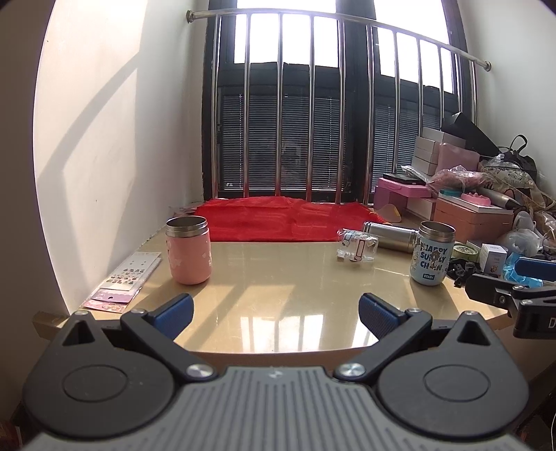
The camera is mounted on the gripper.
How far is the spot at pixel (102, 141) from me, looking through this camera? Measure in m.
Looks like 0.419 m.
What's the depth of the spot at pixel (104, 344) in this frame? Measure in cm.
6.3 cm or so.
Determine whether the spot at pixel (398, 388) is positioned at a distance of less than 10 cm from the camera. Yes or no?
Yes
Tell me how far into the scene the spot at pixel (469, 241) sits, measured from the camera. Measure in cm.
56.2 cm.
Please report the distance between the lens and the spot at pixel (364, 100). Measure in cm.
It's 97.1 cm away.
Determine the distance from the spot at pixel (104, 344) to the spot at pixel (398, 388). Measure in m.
Close to 0.084 m.
